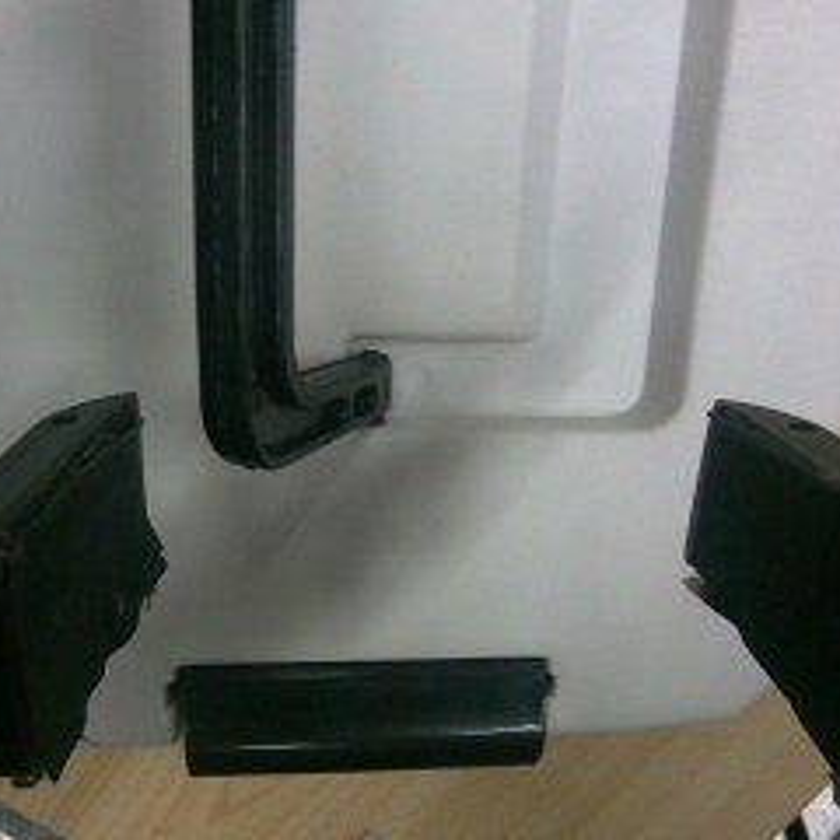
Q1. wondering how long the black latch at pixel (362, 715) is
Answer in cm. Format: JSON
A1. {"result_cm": 6.8}

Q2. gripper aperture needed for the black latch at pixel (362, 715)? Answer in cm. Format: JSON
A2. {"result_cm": 1.9}

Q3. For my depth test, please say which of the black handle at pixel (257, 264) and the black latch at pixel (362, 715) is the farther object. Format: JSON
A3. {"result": "black latch"}

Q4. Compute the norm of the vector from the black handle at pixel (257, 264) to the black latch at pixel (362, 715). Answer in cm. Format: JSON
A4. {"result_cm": 9.1}

